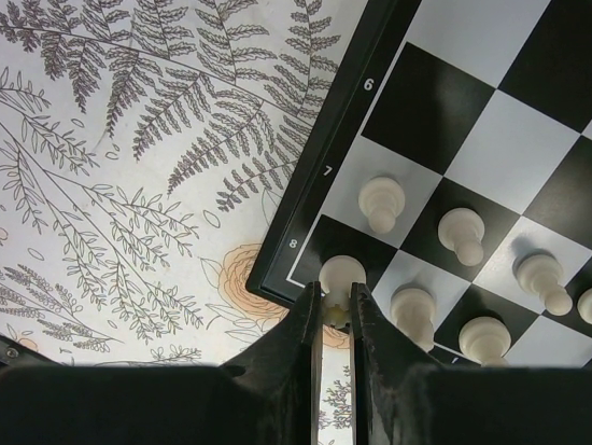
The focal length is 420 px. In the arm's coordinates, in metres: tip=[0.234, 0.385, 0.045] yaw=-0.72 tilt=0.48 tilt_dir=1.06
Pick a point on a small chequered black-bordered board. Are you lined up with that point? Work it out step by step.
Small chequered black-bordered board: pixel (522, 101)
Spot straight below the gripper: (334, 295)
Gap right in the picture: about 0.058 m
Gap up in the picture: about 0.064 m
Picture right, in the arm's axes = (cos(yaw), sin(yaw)) = (cos(-0.72), sin(-0.72)) = (0.752, -0.659)
Picture up, in the arm's axes = (-sin(yaw), cos(yaw)) = (0.659, 0.752)
Move = gap right * picture right + gap up * picture up = 0.058 * (0.752, -0.659) + 0.064 * (0.659, 0.752) = (0.086, 0.010) m
New position = tip + move = (0.234, 0.385) + (0.086, 0.010) = (0.320, 0.395) m
Distance to move = sqrt(0.086^2 + 0.010^2) = 0.087 m
Lined up (within 0.02 m)? 0.087 >= 0.02, so no
